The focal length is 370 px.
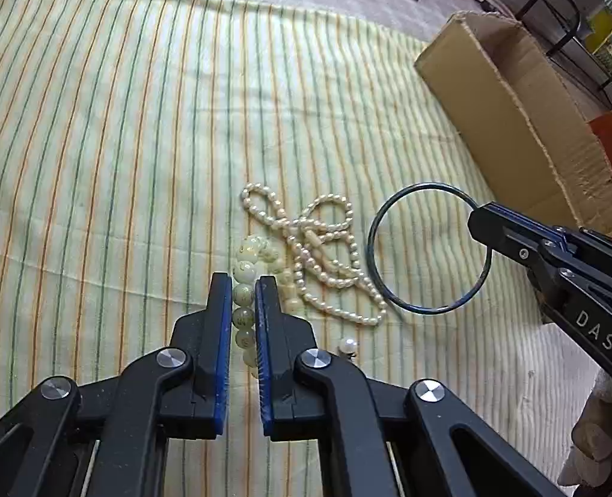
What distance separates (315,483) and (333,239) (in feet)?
0.410

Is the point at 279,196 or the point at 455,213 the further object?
the point at 455,213

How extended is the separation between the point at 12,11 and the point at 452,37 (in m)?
0.310

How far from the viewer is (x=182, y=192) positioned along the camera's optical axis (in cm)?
16.4

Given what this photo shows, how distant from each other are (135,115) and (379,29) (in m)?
0.213

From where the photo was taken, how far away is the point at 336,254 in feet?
0.625

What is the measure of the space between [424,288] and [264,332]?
0.140 metres

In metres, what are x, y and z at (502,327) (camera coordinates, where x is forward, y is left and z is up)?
(0.233, -0.140, -0.059)

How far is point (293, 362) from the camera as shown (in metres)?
0.086

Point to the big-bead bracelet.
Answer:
(247, 276)

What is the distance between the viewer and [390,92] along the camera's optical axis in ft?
0.819

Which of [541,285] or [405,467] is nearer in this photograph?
[405,467]

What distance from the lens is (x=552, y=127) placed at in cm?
33.0

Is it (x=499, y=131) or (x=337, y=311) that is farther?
(x=499, y=131)

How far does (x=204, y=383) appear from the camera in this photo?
0.248 feet

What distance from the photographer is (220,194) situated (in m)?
0.172

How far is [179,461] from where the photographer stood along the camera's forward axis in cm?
13.2

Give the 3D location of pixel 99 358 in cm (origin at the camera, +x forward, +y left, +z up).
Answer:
(12.9, 8.1, -4.8)
